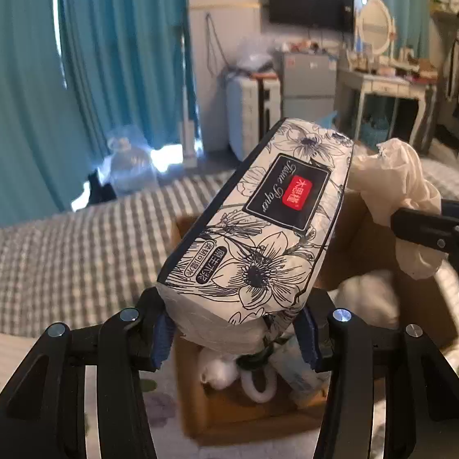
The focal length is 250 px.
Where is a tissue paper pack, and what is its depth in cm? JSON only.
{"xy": [239, 276], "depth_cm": 8.4}
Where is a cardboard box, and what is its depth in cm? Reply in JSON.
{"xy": [226, 416], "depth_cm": 16.4}
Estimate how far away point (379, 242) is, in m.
0.240
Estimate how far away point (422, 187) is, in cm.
10.8
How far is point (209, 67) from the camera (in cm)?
161.6
